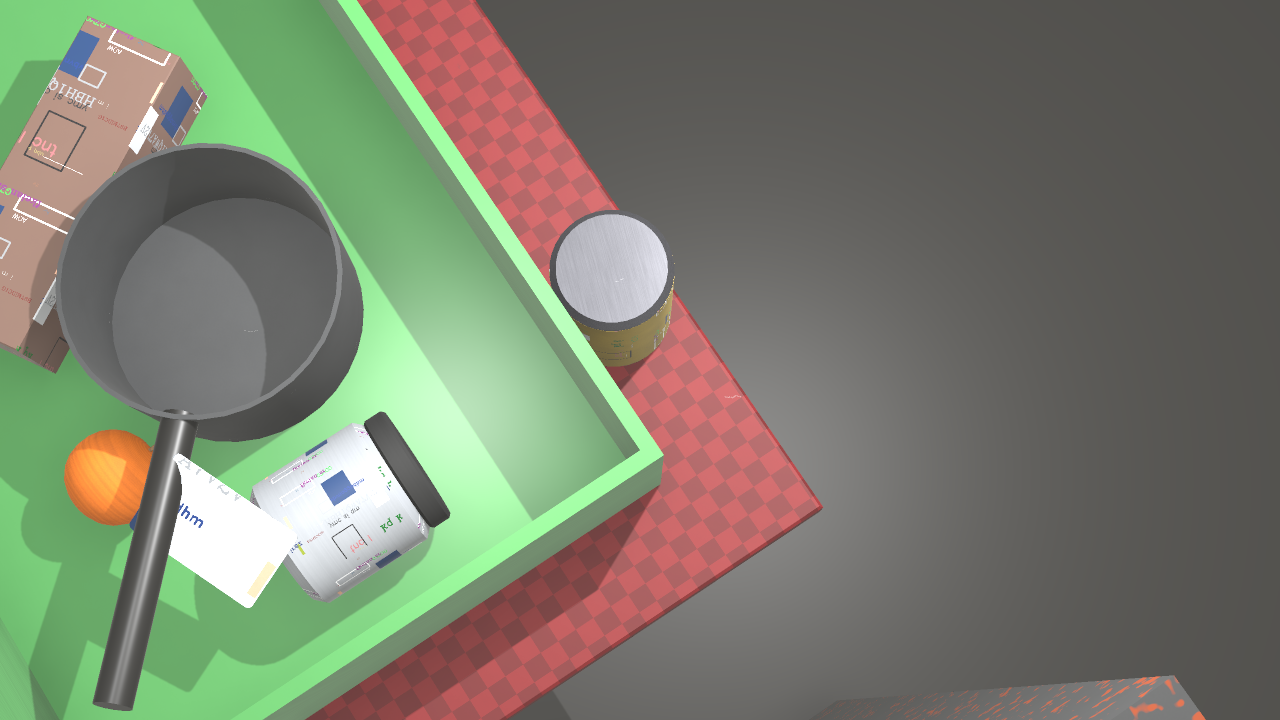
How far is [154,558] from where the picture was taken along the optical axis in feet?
3.057

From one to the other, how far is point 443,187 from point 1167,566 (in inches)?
38.83

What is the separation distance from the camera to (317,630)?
1030 mm

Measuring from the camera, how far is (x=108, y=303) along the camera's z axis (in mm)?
1060

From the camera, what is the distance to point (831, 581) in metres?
1.720

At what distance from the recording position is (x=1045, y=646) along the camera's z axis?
1.707 m

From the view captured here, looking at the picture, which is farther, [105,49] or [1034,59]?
[1034,59]

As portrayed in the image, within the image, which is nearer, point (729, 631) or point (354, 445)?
point (354, 445)

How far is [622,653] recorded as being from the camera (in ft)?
5.590

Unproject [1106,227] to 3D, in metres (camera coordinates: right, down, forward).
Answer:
(0.509, -0.145, 1.802)

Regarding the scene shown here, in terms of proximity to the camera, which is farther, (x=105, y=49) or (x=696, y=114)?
(x=696, y=114)

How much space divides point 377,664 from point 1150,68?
4.020 feet

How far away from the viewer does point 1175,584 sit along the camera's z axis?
172.1 cm

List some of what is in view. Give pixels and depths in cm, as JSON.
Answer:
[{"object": "can", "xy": [615, 283], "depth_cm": 96.8}, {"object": "pot", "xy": [201, 331], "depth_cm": 106.6}]

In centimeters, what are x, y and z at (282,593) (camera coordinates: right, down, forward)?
(-22.4, 14.6, 103.5)

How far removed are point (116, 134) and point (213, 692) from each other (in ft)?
1.152

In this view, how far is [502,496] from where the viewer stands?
1.049 metres

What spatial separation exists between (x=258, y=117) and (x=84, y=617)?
0.343 metres
